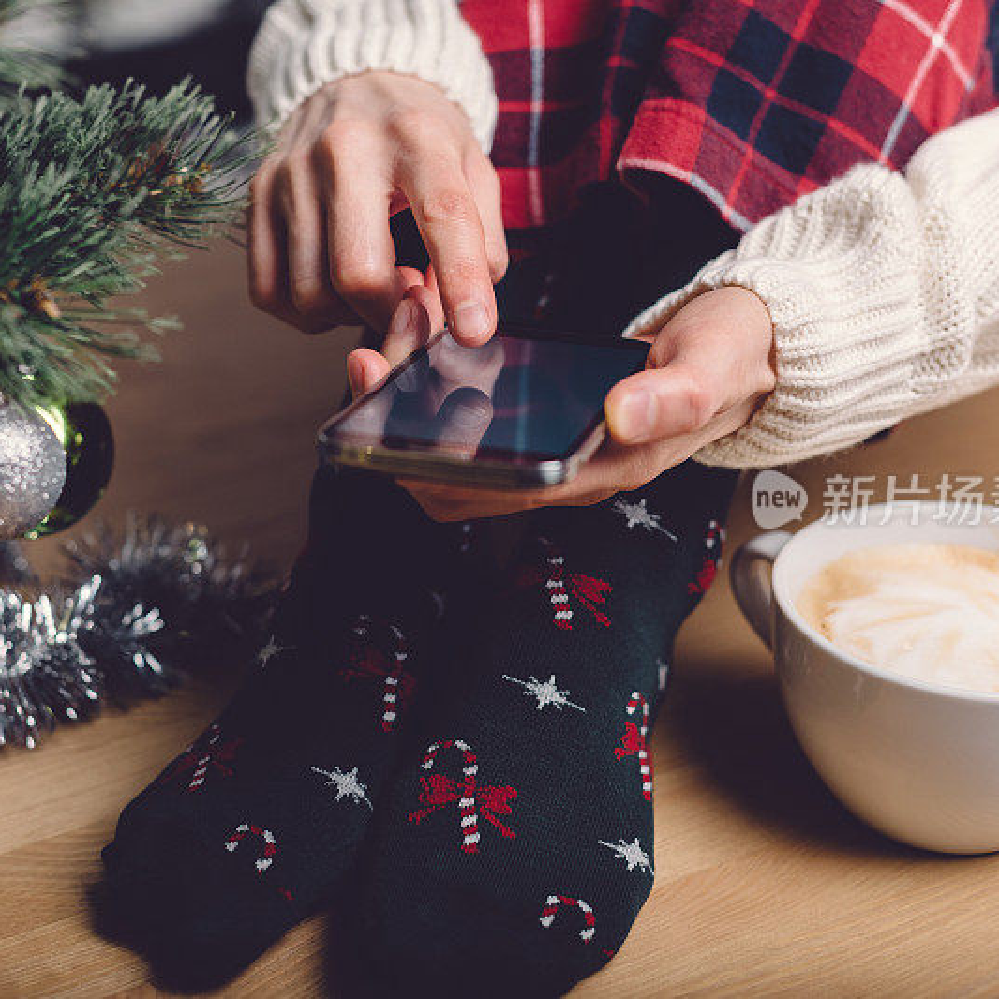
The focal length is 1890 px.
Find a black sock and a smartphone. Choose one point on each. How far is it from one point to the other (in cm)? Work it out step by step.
Black sock: pixel (285, 746), depth ≈ 78.5 cm
Smartphone: pixel (486, 411), depth ≈ 69.2 cm
Difference in the image plane ≈ 15.7 cm
Depth difference = 78.5 − 69.2 = 9.3 cm
Total distance = √(difference in the image plane² + depth difference²) = √(15.7² + 9.3²) = 18.2 cm
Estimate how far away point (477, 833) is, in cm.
74.5
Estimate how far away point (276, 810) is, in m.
0.76
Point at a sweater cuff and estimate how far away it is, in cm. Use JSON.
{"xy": [821, 338], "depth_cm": 73.2}
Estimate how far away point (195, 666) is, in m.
0.91
